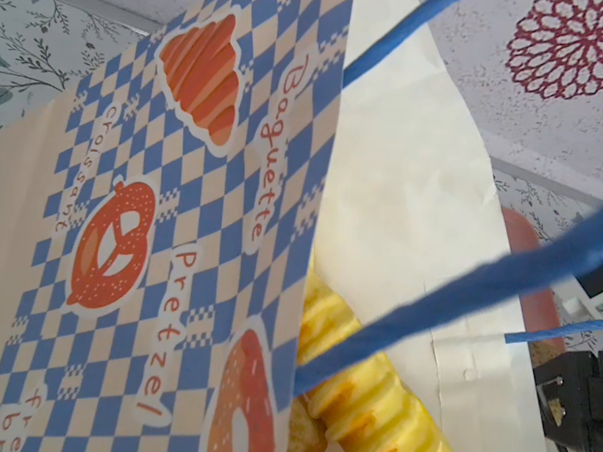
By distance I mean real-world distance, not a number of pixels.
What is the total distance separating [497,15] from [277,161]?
0.515 metres

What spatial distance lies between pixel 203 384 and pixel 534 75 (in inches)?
24.27

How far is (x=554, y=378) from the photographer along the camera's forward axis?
38.8 cm

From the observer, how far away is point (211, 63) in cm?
18.4

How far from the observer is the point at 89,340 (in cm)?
16.5

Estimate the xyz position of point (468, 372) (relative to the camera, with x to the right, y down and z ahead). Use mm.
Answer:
(96, 81, 291)

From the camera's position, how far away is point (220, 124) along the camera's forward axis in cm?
16.9

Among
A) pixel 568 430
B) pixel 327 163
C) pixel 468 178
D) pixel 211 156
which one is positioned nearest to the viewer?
pixel 327 163

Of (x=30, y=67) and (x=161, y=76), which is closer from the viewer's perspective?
(x=161, y=76)

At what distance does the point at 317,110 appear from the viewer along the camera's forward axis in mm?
131

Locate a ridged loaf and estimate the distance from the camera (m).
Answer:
(382, 435), 0.228 m

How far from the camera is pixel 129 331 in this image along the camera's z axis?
0.157 meters

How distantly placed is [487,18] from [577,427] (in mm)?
403

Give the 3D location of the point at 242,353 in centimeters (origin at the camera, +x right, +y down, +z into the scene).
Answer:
(-1.4, 2.8, 11.5)

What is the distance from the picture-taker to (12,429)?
16.5 centimetres

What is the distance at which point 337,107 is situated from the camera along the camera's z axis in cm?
12.4

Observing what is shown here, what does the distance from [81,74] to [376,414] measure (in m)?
0.415

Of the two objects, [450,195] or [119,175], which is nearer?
[119,175]
